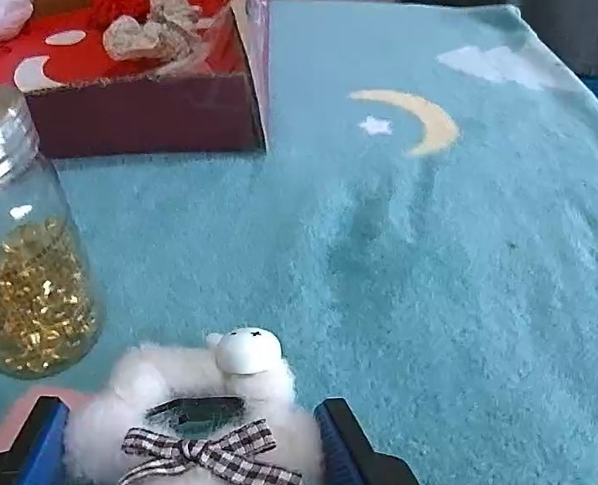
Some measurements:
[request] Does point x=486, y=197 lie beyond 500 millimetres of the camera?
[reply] no
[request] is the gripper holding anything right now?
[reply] Yes, it has a fluffy white item with a bow and a small white animal head between its jaws.
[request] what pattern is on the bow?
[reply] The bow has a dark and white checked gingham pattern.
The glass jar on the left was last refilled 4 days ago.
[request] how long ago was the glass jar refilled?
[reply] The glass jar was last refilled 4 days ago.
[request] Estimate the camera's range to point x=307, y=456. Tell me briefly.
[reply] Roughly 103 millimetres.
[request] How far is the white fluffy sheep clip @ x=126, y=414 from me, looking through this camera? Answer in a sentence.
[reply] I'd estimate 106 millimetres.
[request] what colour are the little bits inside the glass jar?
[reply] gold
